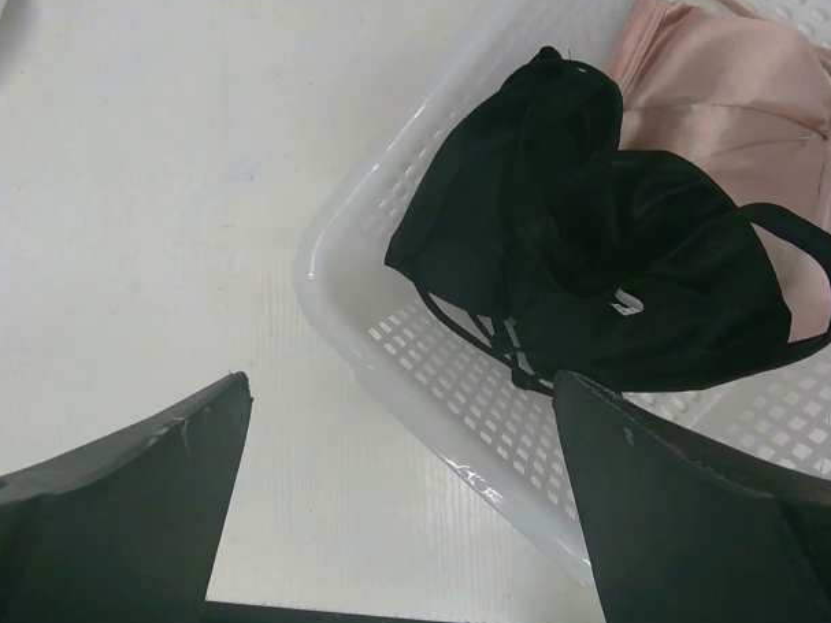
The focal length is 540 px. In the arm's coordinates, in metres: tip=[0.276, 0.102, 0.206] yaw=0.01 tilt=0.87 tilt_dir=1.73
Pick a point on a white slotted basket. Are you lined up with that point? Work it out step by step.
White slotted basket: pixel (418, 370)
Spot straight below the gripper: (452, 347)
Error right in the image ~ -0.012 m
Error up in the image ~ -0.009 m
Image right, in the arm's axes = (cos(yaw), sin(yaw)) = (cos(0.01), sin(0.01)) = (1.000, 0.010)
Image up, in the arm's axes = (-sin(yaw), cos(yaw)) = (-0.010, 1.000)
Move = error right * image right + error up * image up = -0.012 * (1.000, 0.010) + (-0.009) * (-0.010, 1.000) = (-0.012, -0.009) m
New position = tip + move = (0.276, 0.102) + (-0.012, -0.009) = (0.264, 0.093) m
Length of the move = sqrt((-0.012)**2 + (-0.009)**2) = 0.015 m
Lined up (within 0.02 m)? 0.015 < 0.02, so yes
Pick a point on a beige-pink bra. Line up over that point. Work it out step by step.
Beige-pink bra: pixel (733, 96)
Spot straight below the gripper: (452, 347)
Error right in the image ~ 0.138 m
Error up in the image ~ 0.123 m
Image right, in the arm's axes = (cos(yaw), sin(yaw)) = (cos(0.01), sin(0.01)) = (1.000, 0.010)
Image up, in the arm's axes = (-sin(yaw), cos(yaw)) = (-0.010, 1.000)
Move = error right * image right + error up * image up = 0.138 * (1.000, 0.010) + 0.123 * (-0.010, 1.000) = (0.137, 0.124) m
New position = tip + move = (0.276, 0.102) + (0.137, 0.124) = (0.413, 0.226) m
Length of the move = sqrt(0.137**2 + 0.124**2) = 0.185 m
Already lined up (within 0.02 m)? 0.185 >= 0.02, so no
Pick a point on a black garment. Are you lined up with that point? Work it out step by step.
Black garment: pixel (582, 260)
Spot straight below the gripper: (452, 347)
Error right in the image ~ 0.066 m
Error up in the image ~ 0.044 m
Image right, in the arm's axes = (cos(yaw), sin(yaw)) = (cos(0.01), sin(0.01)) = (1.000, 0.010)
Image up, in the arm's axes = (-sin(yaw), cos(yaw)) = (-0.010, 1.000)
Move = error right * image right + error up * image up = 0.066 * (1.000, 0.010) + 0.044 * (-0.010, 1.000) = (0.066, 0.045) m
New position = tip + move = (0.276, 0.102) + (0.066, 0.045) = (0.342, 0.147) m
Length of the move = sqrt(0.066**2 + 0.045**2) = 0.080 m
Lined up (within 0.02 m)? 0.080 >= 0.02, so no
